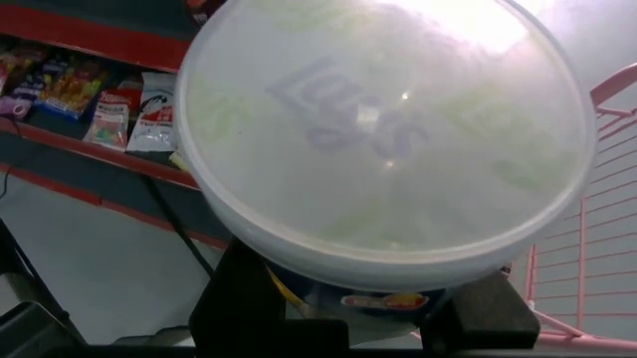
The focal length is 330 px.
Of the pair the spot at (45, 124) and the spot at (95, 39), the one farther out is the spot at (45, 124).
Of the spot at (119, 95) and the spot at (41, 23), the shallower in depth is the spot at (41, 23).
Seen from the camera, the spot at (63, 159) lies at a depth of 1304 mm.
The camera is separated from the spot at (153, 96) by 834 mm.
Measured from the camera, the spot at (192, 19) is 381 mm away.
